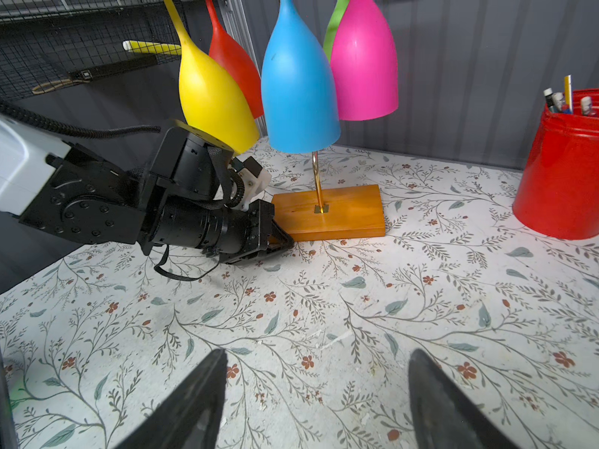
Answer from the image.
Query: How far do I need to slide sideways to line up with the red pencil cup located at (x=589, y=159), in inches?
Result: For the red pencil cup located at (x=589, y=159): 12.3in to the right.
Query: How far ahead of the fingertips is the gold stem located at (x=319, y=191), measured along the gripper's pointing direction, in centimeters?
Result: 34.4cm ahead.
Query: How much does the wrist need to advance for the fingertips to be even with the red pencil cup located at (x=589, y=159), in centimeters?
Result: Around 21.9cm to go.
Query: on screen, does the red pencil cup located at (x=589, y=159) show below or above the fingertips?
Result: In the camera image, the red pencil cup located at (x=589, y=159) is above the fingertips.
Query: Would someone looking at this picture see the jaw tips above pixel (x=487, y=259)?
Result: No.
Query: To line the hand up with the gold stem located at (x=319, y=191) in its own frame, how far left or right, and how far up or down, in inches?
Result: The in-plane displacement from the gripper axis to the gold stem located at (x=319, y=191) amounts to 0.3in to the right and 2.6in down.
